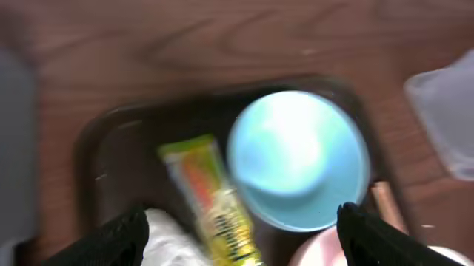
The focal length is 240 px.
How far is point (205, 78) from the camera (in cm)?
26.5
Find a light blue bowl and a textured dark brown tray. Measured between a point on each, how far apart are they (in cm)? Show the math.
Light blue bowl: pixel (298, 154), depth ≈ 25.0 cm
Textured dark brown tray: pixel (121, 173), depth ≈ 21.6 cm
Difference across the image ≈ 16.9 cm
Depth difference = 25.0 − 21.6 = 3.4 cm
Total distance = √(difference across the image² + depth difference²) = √(16.9² + 3.4²) = 17.2 cm
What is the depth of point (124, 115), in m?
0.234
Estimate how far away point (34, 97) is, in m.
0.227
